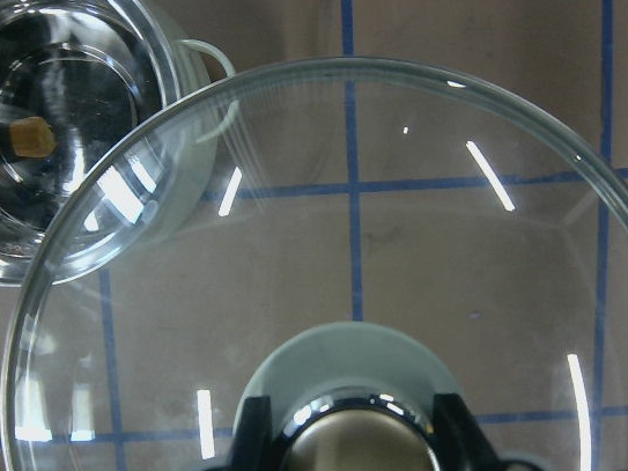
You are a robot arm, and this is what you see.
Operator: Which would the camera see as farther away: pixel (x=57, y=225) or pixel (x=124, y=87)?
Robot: Pixel (x=124, y=87)
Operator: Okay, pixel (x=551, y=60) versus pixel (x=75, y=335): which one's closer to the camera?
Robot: Pixel (x=75, y=335)
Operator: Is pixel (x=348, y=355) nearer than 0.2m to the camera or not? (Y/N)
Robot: Y
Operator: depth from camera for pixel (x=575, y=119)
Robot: 0.487m
